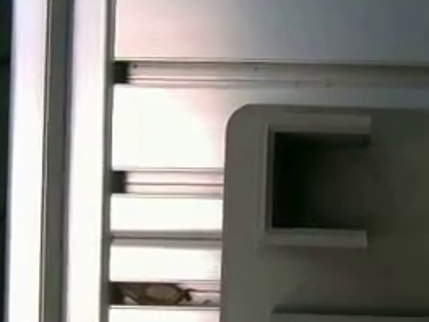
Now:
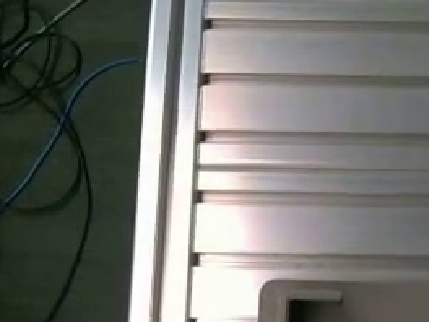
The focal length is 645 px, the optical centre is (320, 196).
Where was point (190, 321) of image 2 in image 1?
[114, 176]
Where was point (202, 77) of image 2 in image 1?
out of view
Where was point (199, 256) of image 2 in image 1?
[125, 67]
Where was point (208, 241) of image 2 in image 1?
[139, 41]
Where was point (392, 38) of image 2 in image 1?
out of view
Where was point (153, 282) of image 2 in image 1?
[46, 110]
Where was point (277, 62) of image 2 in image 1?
out of view
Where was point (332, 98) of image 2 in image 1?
out of view
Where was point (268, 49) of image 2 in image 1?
out of view
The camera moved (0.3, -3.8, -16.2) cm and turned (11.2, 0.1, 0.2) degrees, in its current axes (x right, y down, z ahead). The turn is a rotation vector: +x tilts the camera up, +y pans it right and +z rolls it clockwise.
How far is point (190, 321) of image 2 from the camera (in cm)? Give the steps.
Same point in image 1: (114, 176)
Lens distortion: small
With the camera's turn undone = (114, 176) rotated by (-11.2, -0.1, -0.2) degrees = (110, 304)
Disparity in x = 110 − 190 = -80 px
Pixels from centre = 110 − 320 = -210 px
Depth = (focal length × move right − pixels from centre × move ahead) ÷ disparity = (645 × 0.3 − (-210) × (-16.2)) ÷ (-80) = (193.5 − 3402) ÷ (-80) = -3208.5 ÷ (-80) = 40.1 cm
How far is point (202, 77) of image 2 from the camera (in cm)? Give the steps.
Same point in image 1: out of view, so can't triangulate
Depth by eye ≈ 42.8 cm
